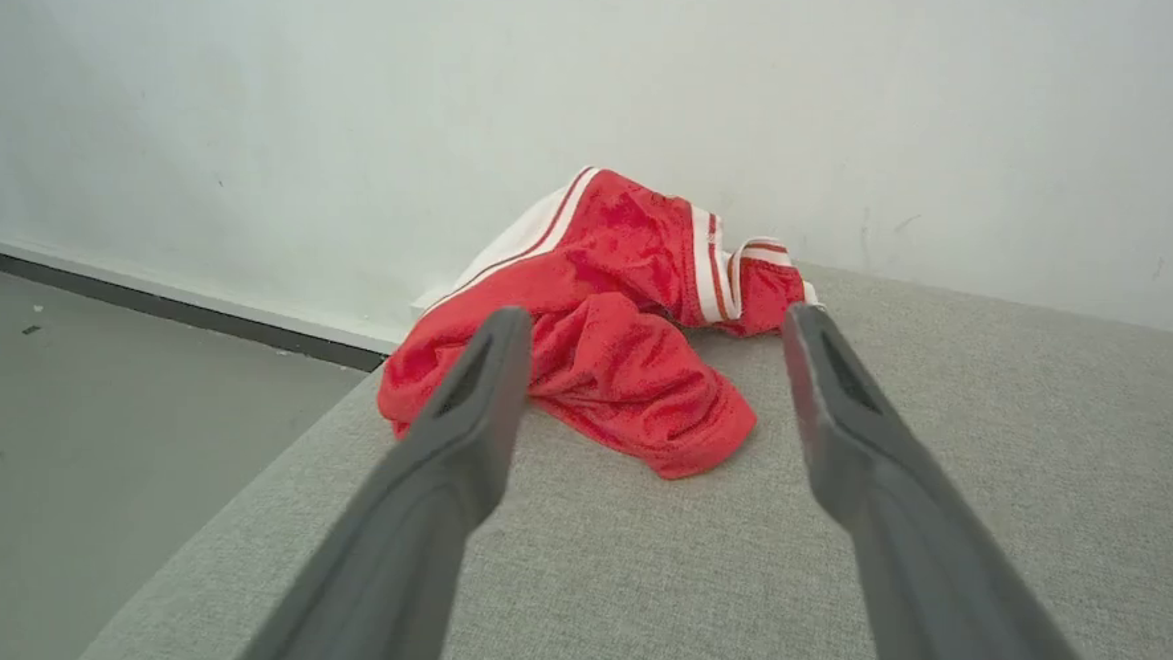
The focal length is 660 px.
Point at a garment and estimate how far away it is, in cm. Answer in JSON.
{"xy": [613, 328], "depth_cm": 31.3}
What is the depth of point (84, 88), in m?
0.886
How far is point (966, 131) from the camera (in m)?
0.590
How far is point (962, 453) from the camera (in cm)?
31.8
